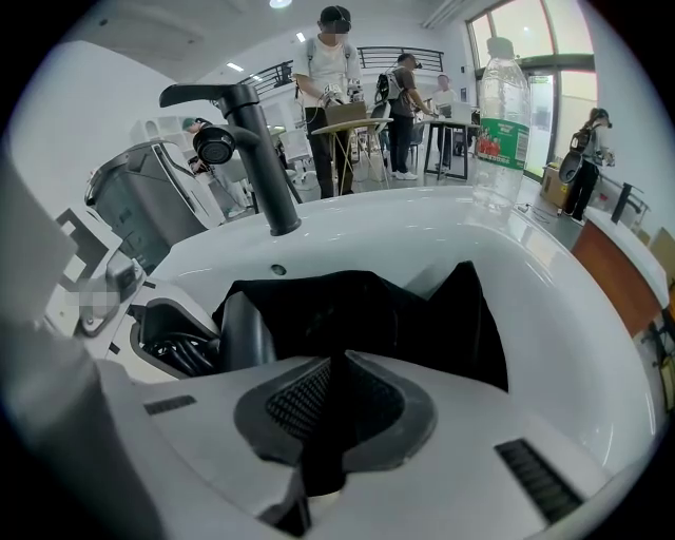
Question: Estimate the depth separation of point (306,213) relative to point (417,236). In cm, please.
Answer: 6.5 cm

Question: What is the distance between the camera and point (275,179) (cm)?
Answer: 15.6 cm

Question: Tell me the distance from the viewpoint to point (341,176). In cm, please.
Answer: 127.2 cm

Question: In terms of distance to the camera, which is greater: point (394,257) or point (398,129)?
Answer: Point (398,129)

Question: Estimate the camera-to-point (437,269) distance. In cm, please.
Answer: 15.4 cm

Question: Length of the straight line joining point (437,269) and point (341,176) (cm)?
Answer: 139.2 cm

